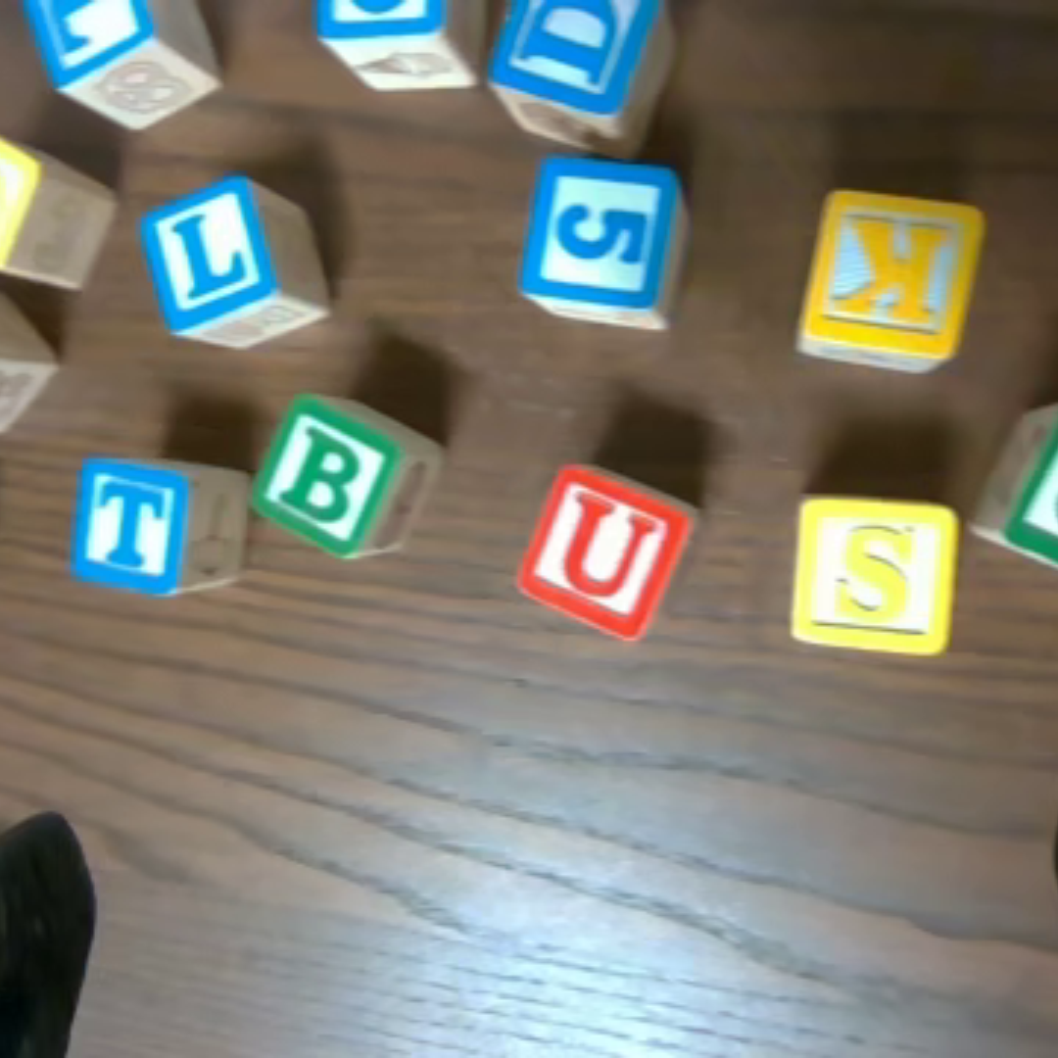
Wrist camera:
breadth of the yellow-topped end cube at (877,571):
3.0 cm
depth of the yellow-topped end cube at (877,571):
19.3 cm
